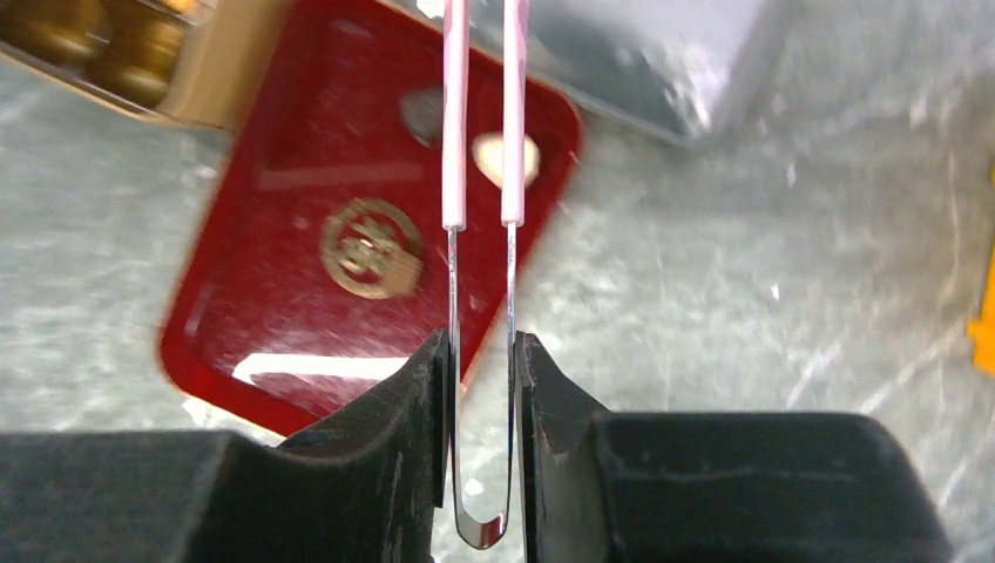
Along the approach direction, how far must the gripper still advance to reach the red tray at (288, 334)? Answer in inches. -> 3.3in
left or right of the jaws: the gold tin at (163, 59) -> Left
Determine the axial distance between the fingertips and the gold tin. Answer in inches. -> 6.4in
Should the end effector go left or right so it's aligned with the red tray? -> Left
